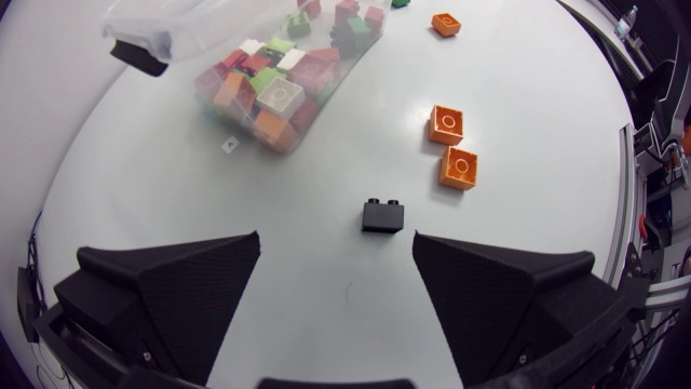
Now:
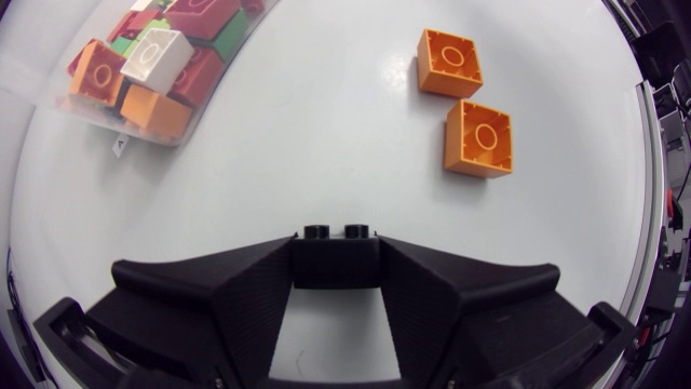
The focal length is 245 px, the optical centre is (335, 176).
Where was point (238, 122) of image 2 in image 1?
[326, 146]
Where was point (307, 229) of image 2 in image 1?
[369, 200]
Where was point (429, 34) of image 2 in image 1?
[437, 108]
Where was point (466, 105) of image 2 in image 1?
[452, 149]
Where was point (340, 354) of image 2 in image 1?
[373, 287]
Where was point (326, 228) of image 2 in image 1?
[378, 201]
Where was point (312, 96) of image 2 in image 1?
[370, 137]
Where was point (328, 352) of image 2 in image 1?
[366, 284]
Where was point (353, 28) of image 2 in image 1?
[394, 98]
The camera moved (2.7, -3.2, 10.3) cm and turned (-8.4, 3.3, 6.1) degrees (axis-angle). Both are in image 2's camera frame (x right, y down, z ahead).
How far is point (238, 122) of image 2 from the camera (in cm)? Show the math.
Match in image 1: (326, 146)
Lens distortion: too large to triangulate
Depth ≈ 12.7 cm
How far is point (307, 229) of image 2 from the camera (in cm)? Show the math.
Match in image 1: (369, 200)
Lens distortion: small
With the camera's turn undone = (369, 200) rotated by (8.4, -3.3, -6.1) degrees = (355, 161)
Disparity in y = 161 − 229 = -68 px
Pixels from centre = 161 − 176 = -15 px
Depth = (focal length × move down − pixels from centre × move ahead) ÷ disparity = (245 × (-3.2) − (-15) × 10.3) ÷ (-68) = (-784 − (-154.5)) ÷ (-68) = -629.5 ÷ (-68) = 9.3 cm
